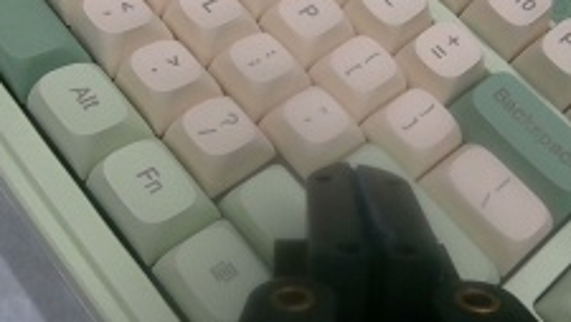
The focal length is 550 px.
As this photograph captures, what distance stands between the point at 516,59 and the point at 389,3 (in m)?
0.036

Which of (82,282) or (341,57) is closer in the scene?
(82,282)

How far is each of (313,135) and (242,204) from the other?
0.022m

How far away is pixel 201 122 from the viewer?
0.115 m

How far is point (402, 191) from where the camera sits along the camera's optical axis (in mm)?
90

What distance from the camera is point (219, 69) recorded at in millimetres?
127

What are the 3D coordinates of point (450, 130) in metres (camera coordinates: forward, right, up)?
(0.123, 0.037, 0.007)

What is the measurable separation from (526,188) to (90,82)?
0.095 m

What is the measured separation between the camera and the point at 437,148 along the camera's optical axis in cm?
12.2

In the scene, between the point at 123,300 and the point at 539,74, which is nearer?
the point at 123,300

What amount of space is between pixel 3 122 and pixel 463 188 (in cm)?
9.8

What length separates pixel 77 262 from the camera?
107 mm

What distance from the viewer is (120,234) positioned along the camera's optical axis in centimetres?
11.1

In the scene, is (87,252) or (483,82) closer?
(87,252)

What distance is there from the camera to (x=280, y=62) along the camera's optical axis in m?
0.127

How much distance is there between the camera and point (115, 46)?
0.124m

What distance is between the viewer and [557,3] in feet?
0.503

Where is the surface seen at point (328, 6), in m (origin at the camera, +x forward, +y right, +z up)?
(0.137, 0.011, 0.038)

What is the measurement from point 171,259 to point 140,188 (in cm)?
1.6

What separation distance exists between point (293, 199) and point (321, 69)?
1.65 inches

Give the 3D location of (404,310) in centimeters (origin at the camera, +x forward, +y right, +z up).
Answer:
(7.4, 1.6, -2.1)
